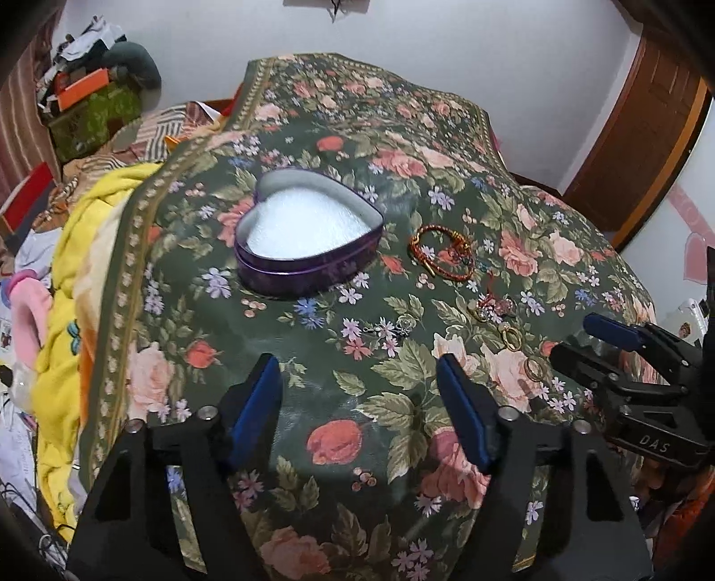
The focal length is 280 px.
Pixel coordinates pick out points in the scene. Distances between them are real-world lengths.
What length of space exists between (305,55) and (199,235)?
68.2cm

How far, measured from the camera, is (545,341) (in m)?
0.193

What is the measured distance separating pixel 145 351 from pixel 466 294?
0.242 m

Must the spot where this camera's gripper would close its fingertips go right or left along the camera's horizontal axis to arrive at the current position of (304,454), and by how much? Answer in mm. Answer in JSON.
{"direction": "left", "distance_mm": 26}

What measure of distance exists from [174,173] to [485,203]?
331mm

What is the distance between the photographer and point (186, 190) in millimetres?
197

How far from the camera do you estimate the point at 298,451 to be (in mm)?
113

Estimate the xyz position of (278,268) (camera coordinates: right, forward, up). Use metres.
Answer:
(-0.044, 0.147, 0.011)

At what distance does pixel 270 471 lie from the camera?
0.104 m

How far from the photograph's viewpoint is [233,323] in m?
0.144

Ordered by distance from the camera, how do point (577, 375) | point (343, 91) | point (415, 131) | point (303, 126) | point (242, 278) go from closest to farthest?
point (577, 375), point (242, 278), point (303, 126), point (415, 131), point (343, 91)

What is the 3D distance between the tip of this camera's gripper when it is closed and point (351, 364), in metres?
0.018

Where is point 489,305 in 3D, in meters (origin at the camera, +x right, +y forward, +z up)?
(0.107, 0.205, -0.015)

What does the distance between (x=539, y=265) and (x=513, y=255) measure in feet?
0.104

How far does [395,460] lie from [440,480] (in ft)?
0.094

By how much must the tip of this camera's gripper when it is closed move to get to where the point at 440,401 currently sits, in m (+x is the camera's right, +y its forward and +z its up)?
(0.048, 0.016, -0.031)

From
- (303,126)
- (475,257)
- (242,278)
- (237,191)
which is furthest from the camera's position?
(303,126)

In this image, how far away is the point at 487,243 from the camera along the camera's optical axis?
0.820 feet

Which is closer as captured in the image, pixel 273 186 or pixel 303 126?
pixel 273 186

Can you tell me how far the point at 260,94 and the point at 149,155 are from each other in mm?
439

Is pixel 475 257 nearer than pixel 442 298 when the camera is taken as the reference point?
No

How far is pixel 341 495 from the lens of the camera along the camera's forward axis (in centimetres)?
10.5

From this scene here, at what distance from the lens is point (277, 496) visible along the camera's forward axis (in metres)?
0.098

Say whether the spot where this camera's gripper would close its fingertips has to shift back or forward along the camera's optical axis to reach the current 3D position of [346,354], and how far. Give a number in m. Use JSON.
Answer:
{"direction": "forward", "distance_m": 0.020}

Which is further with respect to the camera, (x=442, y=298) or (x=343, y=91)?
(x=343, y=91)

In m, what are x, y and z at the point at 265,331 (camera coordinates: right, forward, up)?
(-0.052, 0.145, -0.024)

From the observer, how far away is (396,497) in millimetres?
107
